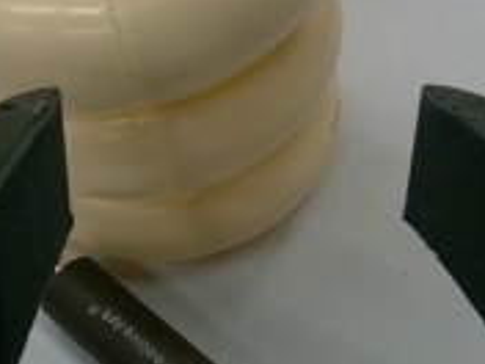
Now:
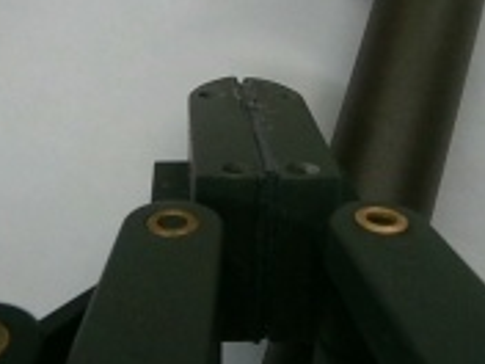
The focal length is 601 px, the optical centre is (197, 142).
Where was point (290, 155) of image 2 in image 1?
on the gripper
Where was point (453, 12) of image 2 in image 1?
out of view
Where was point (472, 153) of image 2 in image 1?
out of view
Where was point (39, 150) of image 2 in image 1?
out of view
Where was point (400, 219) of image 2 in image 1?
on the gripper
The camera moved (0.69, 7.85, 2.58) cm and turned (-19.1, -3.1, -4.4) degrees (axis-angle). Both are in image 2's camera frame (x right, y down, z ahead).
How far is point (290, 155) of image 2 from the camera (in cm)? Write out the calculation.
Match in image 1: it moves with the camera, so can't triangulate
Depth ≈ 8.0 cm
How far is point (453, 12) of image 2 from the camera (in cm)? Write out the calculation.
Match in image 1: out of view, so can't triangulate
Depth ≈ 9.7 cm
